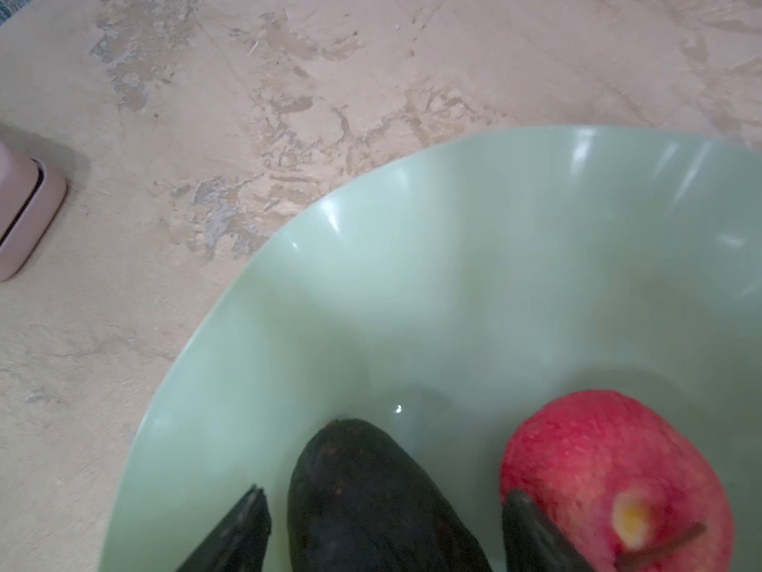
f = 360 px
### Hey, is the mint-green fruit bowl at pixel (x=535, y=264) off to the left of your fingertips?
no

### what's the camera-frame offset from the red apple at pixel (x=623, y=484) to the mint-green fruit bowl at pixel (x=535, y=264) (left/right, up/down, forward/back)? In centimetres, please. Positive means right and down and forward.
[-0.7, -5.5, 3.7]

